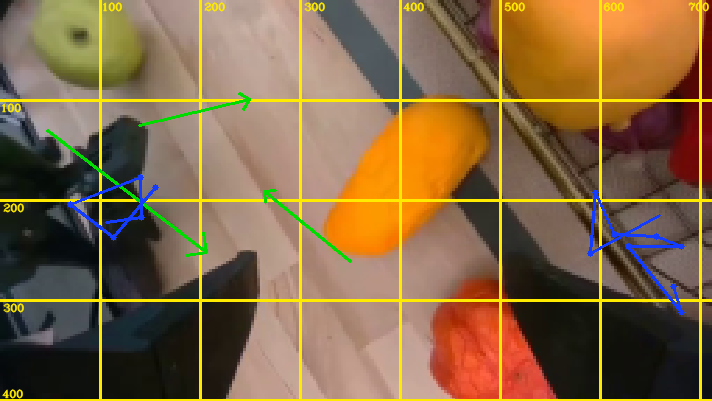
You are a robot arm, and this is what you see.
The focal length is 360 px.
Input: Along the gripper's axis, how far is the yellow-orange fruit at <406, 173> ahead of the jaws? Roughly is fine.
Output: Around 0.09 m to go.
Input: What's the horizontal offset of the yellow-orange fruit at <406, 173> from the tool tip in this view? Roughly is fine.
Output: Best guess: 0.02 m right.
